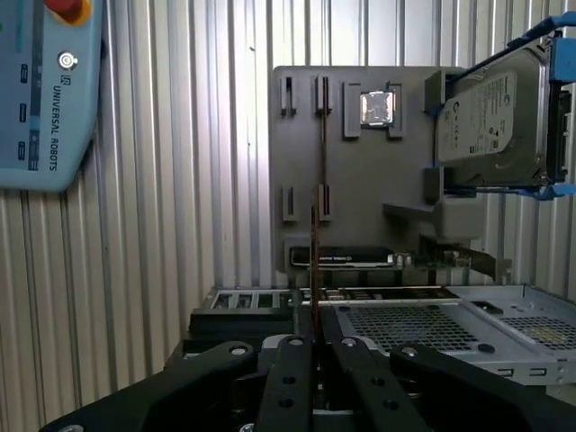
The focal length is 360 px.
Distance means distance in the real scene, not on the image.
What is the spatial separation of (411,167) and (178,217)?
10.05 inches

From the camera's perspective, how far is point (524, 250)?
0.403 metres

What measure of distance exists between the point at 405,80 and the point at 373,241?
17.3cm

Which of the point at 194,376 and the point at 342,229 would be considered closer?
the point at 194,376

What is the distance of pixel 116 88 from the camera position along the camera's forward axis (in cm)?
36.6

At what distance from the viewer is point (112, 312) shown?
1.271 feet

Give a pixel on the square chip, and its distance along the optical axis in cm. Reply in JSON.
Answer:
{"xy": [378, 108], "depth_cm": 36.4}

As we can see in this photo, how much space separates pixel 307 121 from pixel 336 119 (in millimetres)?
30

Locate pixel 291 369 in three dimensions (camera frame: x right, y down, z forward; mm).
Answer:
(1, 40, 96)

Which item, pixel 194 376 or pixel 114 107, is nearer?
pixel 194 376

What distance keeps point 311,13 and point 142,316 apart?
0.372 m

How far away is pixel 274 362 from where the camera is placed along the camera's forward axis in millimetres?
103

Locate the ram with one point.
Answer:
(312, 269)

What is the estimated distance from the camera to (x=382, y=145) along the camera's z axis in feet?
1.233

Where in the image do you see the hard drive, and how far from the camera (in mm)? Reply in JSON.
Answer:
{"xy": [490, 125], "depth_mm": 284}

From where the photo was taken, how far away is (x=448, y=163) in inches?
13.70

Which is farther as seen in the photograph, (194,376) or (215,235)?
(215,235)

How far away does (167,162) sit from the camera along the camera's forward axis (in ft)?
1.229

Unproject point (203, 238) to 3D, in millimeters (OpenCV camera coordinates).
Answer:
(-92, 19, 384)

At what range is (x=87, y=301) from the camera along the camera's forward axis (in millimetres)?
385
